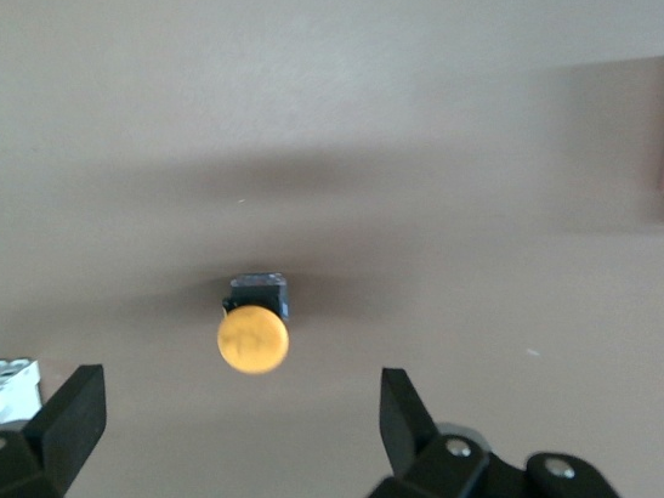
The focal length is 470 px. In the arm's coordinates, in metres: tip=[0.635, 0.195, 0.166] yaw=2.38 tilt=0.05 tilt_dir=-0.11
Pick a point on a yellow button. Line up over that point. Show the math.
Yellow button: pixel (253, 338)
Spot straight below the gripper: (271, 259)
Error right in the image ≈ -0.007 m
Error up in the image ≈ -0.025 m
Image right, in the arm's axes = (cos(yaw), sin(yaw)) = (cos(2.38), sin(2.38)) = (-0.724, 0.690)
Image up, in the arm's axes = (-sin(yaw), cos(yaw)) = (-0.690, -0.724)
Move = error right × image right + error up × image up = -0.007 × (-0.724, 0.690) + (-0.025) × (-0.690, -0.724) = (0.022, 0.013) m
Target = tip + move = (0.635, 0.195) + (0.022, 0.013) = (0.657, 0.208) m
Length of the move = √(0.022² + 0.013²) = 0.026 m
Already lined up (within 0.02 m)? 0.026 ≥ 0.02, so no
